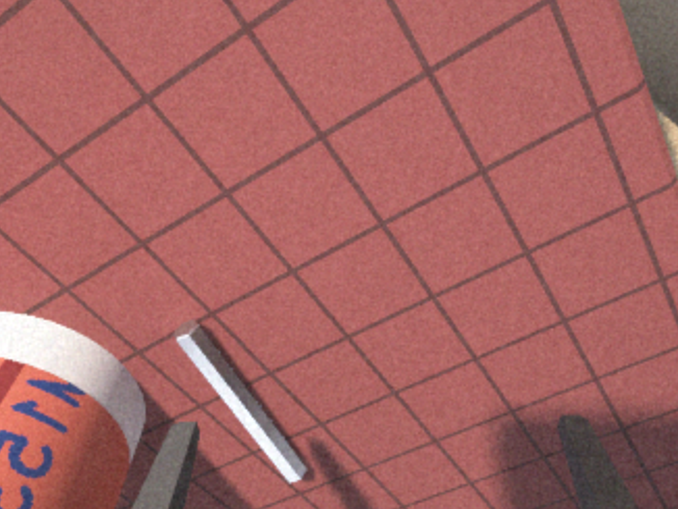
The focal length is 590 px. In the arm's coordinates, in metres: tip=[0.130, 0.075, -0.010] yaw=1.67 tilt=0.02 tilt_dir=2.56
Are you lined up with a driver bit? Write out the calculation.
Driver bit: at (238, 397)
Going straight down, the gripper lands at: (371, 312)
Offset right in the picture ≈ -0.036 m
Offset up in the picture ≈ -0.024 m
Picture right, in the arm's axes = (cos(yaw), sin(yaw)) = (cos(1.67), sin(1.67)) = (-0.099, 0.995)
Picture up, in the arm's axes = (-sin(yaw), cos(yaw)) = (-0.995, -0.099)
Move = offset right × picture right + offset up × picture up = -0.036 × (-0.099, 0.995) + (-0.024) × (-0.995, -0.099) = (0.027, -0.033) m
New position = tip + move = (0.130, 0.075) + (0.027, -0.033) = (0.157, 0.042) m
Distance to move = √(0.027² + (-0.033)²) = 0.043 m
Lined up (within 0.02 m)? 0.043 ≥ 0.02, so no
